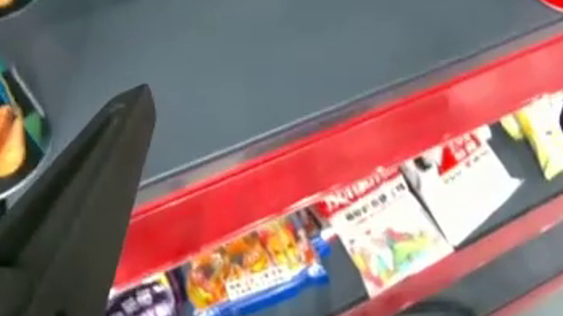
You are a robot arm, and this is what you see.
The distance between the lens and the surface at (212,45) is 0.32 m.
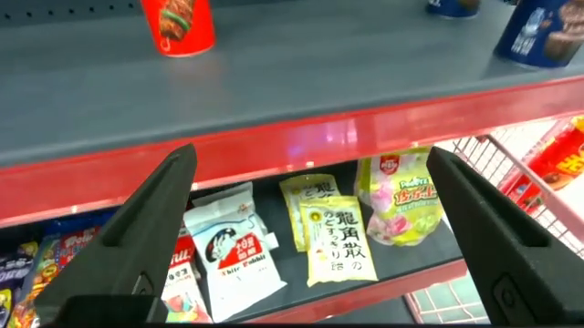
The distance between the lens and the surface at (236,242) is 0.57 m.
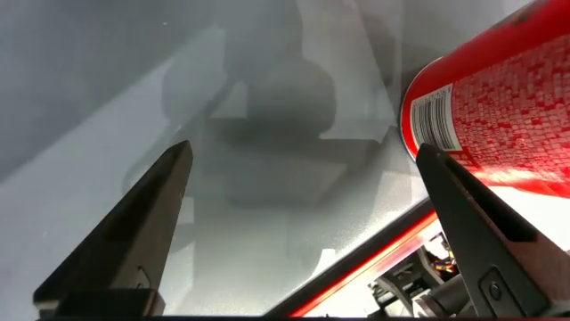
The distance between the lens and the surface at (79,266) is 0.07 m.
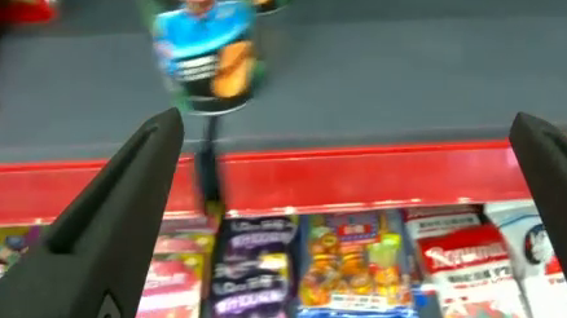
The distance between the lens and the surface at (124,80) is 0.31 m.
